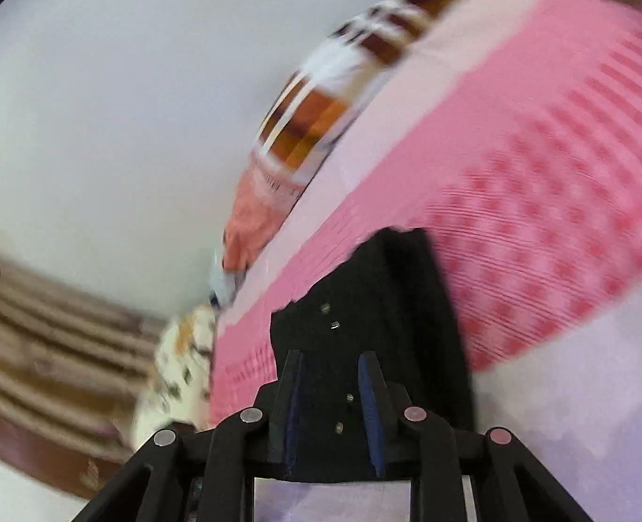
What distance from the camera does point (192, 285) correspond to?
3.575ft

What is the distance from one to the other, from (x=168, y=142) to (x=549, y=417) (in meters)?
0.88

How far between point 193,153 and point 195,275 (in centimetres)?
51.6

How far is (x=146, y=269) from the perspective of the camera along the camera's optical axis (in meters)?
1.00

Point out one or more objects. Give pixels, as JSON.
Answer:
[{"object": "pants", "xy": [377, 314]}, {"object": "wooden headboard", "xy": [26, 324]}]

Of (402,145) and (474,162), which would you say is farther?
(402,145)

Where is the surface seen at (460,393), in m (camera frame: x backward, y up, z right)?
(-0.141, -0.076, 0.081)

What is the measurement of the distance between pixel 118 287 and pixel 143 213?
0.48 metres

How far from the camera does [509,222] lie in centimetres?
16.7

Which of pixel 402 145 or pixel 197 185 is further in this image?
pixel 197 185

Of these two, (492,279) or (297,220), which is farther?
(297,220)

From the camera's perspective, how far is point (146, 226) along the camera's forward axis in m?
0.85

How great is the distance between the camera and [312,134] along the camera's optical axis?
1.679 feet

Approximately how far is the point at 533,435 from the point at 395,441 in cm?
10.6

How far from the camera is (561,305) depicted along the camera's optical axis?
11.7cm

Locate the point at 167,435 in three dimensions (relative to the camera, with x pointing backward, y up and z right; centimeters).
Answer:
(-6.4, -5.0, -4.6)

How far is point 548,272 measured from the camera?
13.1 cm

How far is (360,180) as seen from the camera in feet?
1.25
